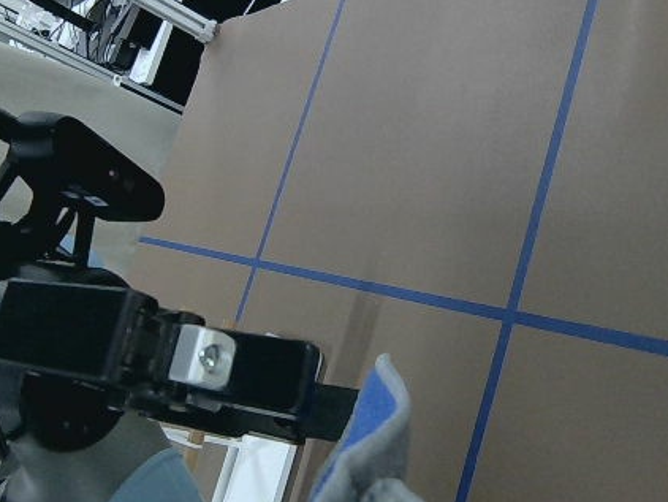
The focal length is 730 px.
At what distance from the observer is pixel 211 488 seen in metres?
0.841

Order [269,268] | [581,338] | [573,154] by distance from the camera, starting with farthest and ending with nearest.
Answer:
1. [269,268]
2. [573,154]
3. [581,338]

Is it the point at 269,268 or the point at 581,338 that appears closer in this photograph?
the point at 581,338

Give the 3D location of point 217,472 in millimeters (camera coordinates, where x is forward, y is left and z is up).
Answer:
(839, 132, -249)

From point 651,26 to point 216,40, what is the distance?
33.50 inches

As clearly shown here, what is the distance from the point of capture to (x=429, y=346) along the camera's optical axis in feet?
2.134

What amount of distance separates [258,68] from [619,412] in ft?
2.516

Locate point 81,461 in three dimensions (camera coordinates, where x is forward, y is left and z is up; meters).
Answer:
(0.323, 0.111, -0.092)

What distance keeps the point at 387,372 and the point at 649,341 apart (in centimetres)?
34.3

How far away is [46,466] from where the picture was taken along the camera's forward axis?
12.57 inches

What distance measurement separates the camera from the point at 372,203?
0.772 m

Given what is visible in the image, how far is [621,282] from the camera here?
0.528m

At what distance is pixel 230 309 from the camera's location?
931mm

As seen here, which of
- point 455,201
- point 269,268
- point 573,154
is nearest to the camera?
point 573,154

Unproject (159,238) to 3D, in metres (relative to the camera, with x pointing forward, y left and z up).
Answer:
(1.185, 0.286, 0.021)

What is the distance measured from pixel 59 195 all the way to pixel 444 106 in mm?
485

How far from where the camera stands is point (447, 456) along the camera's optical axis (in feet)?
1.968

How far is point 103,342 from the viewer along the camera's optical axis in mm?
246

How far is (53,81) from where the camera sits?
1.633m

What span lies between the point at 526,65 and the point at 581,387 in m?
0.295

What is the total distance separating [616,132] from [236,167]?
1.963 ft

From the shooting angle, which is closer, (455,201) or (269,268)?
(455,201)

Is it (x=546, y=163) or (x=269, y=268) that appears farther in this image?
(x=269, y=268)
